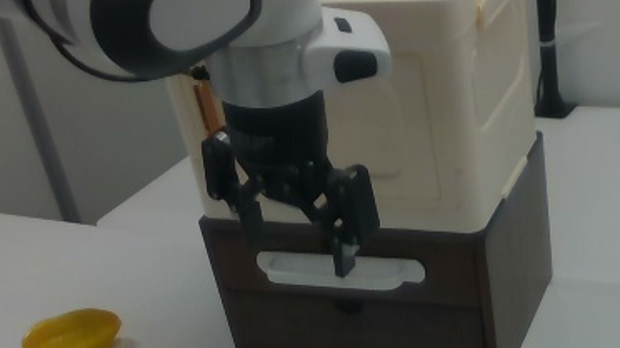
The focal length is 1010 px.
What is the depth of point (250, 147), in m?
0.743
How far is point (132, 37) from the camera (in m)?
0.592
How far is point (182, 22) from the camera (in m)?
0.600
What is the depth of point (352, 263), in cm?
82.4
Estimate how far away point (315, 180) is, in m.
0.772
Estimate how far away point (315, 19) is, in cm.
70.2
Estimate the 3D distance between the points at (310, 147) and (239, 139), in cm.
5.3
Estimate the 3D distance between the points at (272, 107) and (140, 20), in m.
0.161
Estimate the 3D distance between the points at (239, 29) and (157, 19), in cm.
6.2
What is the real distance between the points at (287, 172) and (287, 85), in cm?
9.3
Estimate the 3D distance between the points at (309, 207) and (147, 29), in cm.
22.4
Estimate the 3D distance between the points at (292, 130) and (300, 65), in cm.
5.3
